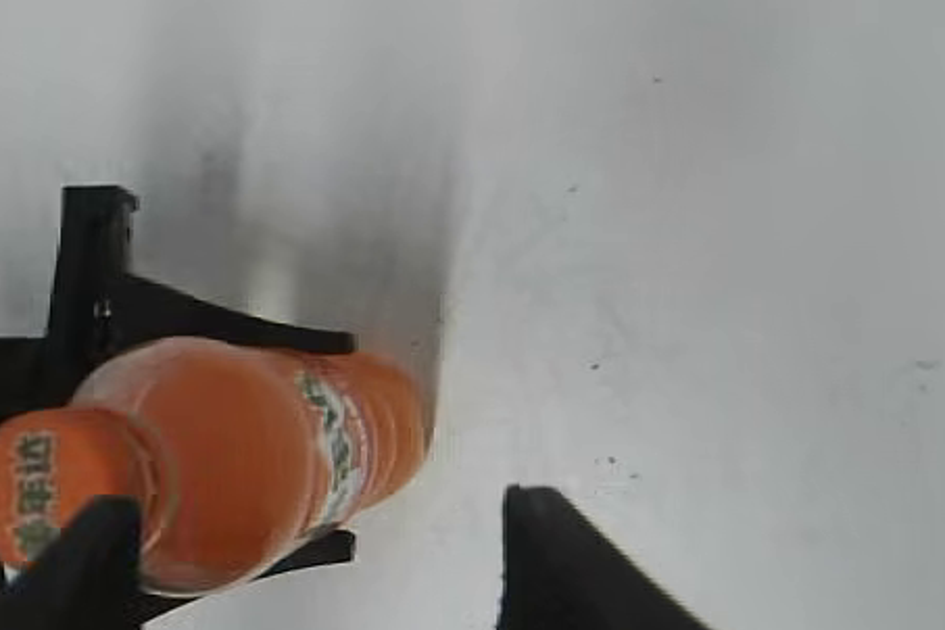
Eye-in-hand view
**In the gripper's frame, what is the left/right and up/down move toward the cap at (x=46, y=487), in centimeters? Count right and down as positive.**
[-4.7, 2.1]

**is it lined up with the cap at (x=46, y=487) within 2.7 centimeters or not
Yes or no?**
No.

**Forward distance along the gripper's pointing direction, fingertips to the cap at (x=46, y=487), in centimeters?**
5.4

